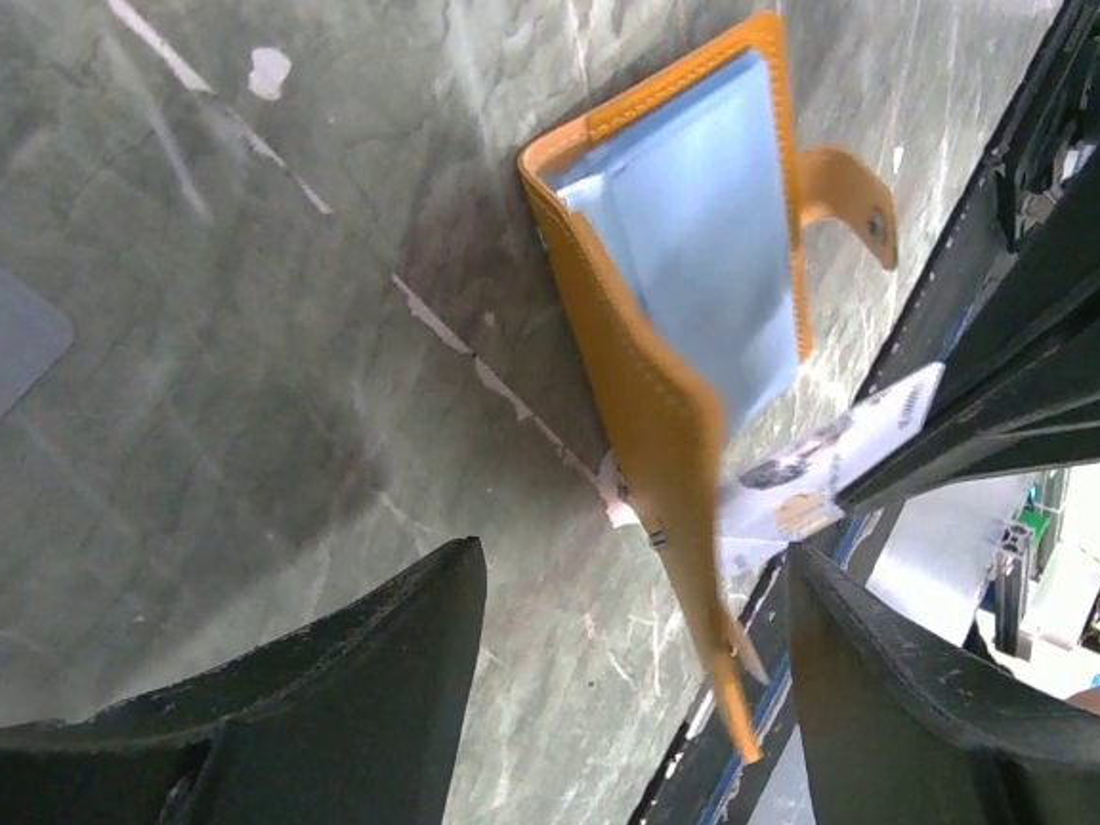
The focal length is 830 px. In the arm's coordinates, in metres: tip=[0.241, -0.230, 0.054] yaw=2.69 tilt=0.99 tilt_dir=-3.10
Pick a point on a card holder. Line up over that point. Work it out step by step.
Card holder: pixel (676, 190)
Going straight down, the gripper lands at: (456, 480)
Error right in the picture ≈ 0.053 m
Error up in the picture ≈ 0.054 m
Picture right, in the arm's axes = (cos(yaw), sin(yaw)) = (cos(2.69), sin(2.69)) = (-0.900, 0.436)
Picture up, in the arm's axes = (-sin(yaw), cos(yaw)) = (-0.436, -0.900)
Move = error right × picture right + error up × picture up = 0.053 × (-0.900, 0.436) + 0.054 × (-0.436, -0.900) = (-0.071, -0.025) m
Target = tip + move = (0.241, -0.230) + (-0.071, -0.025) = (0.170, -0.255) m
Length of the move = √((-0.071)² + (-0.025)²) = 0.075 m
Lined up to begin with (within 0.02 m)? 0.075 ≥ 0.02, so no
